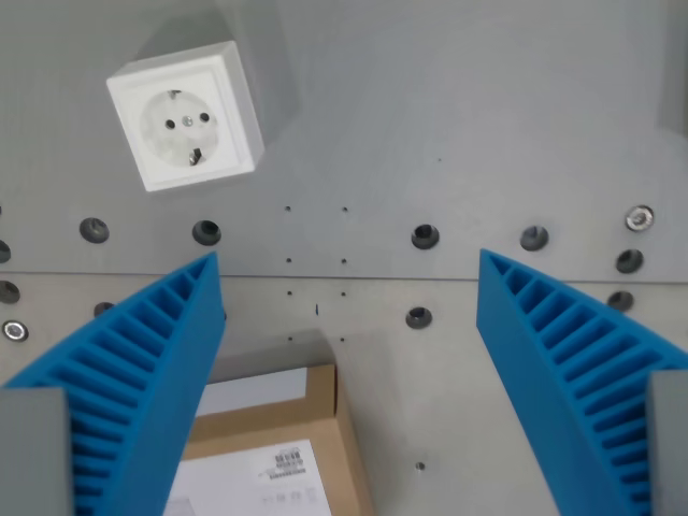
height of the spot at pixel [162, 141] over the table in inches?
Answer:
1.6
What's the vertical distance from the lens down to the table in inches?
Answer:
15.1
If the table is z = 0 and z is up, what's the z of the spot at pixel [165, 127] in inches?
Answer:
1.4
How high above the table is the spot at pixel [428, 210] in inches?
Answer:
0.0
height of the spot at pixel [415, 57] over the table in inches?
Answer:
0.0
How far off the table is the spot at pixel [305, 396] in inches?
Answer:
1.4
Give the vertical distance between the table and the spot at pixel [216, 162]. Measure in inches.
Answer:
2.0
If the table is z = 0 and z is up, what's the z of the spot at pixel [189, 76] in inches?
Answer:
1.9
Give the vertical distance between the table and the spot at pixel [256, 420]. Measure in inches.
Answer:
2.0
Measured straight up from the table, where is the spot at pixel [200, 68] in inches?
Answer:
1.9
